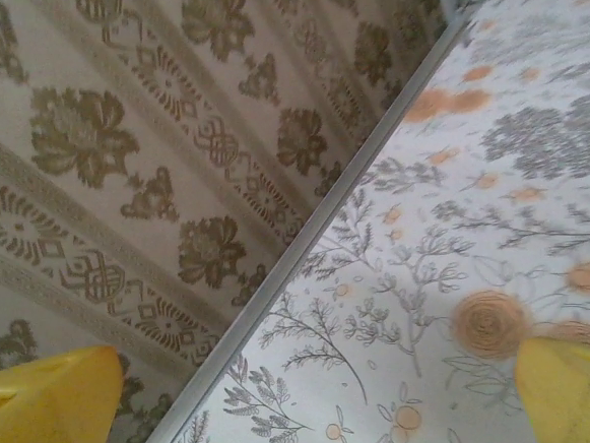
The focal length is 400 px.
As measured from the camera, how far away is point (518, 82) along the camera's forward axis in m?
0.311

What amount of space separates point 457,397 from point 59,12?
315mm

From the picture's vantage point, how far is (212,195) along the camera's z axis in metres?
0.339

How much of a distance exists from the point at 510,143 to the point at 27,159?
322 millimetres

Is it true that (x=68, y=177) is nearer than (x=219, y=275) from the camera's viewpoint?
Yes

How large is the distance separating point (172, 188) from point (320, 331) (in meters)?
0.159

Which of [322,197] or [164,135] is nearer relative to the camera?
[164,135]

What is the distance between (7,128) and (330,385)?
9.63 inches

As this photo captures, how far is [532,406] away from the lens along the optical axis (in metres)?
0.087

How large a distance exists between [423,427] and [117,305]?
0.230 m

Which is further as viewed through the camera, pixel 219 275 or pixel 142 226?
pixel 219 275

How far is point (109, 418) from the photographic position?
9.3 cm

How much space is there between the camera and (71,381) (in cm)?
8.0

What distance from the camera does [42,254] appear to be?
263 mm

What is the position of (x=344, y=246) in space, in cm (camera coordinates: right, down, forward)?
(3.8, 1.9, 29.7)

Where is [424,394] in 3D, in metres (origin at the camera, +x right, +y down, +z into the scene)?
(0.067, 0.090, 0.202)

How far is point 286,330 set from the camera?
0.901ft

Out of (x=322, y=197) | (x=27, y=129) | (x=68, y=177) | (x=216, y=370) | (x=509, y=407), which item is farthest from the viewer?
(x=322, y=197)

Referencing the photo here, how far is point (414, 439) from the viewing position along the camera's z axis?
19.1 centimetres

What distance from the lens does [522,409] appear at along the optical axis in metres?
0.176

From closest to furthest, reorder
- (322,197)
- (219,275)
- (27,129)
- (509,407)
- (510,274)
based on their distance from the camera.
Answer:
(509,407) < (510,274) < (27,129) < (219,275) < (322,197)

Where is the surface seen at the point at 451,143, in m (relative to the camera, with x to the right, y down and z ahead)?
(0.124, -0.062, 0.307)

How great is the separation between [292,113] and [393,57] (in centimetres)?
16.9
